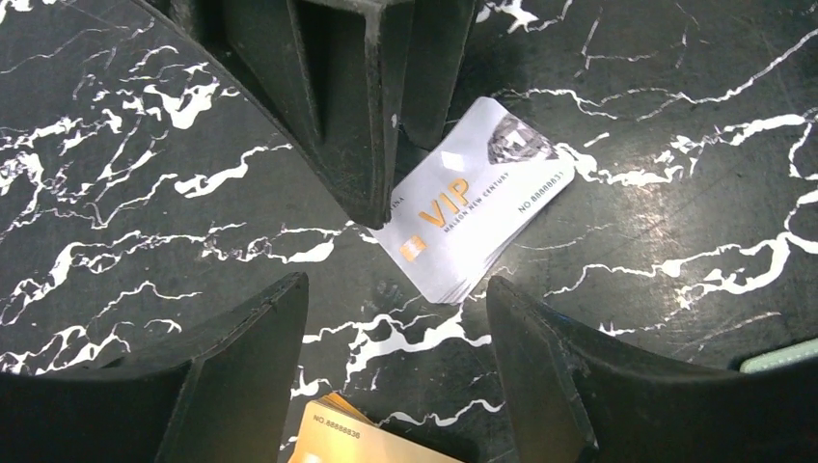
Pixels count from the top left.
- The white card: how wide?
- roughly 5.5cm
- What's the real length of the white card, longest dimension?
- roughly 8.7cm
- What's the camera depth reading for the white card?
- roughly 19.2cm
